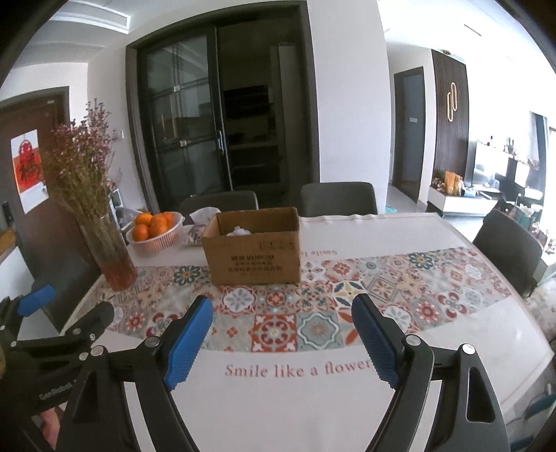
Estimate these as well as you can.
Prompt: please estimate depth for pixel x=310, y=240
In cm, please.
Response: 72.5cm

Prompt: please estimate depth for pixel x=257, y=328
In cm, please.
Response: 43.3cm

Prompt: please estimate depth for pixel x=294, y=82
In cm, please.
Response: 139.7cm

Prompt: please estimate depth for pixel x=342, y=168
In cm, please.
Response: 155.5cm

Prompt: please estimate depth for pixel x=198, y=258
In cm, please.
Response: 67.2cm

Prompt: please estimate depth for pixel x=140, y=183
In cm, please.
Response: 160.0cm

